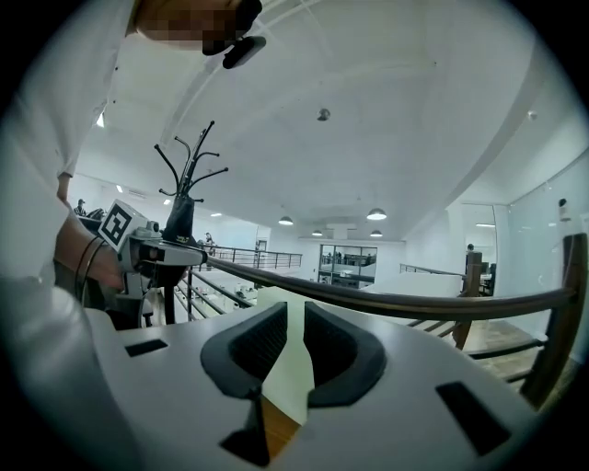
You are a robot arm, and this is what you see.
The depth of the surface at 357,191 minus the depth of the surface at 219,182 comes out to 0.66 m.
The depth of the surface at 167,208 minus the depth of the surface at 343,122 comes out to 1.53 m.
The depth of the surface at 214,271 minus the depth of the surface at 257,130 comes out to 1.54 m.
From where the picture was taken, the surface at 208,269 is about 4.08 m away.
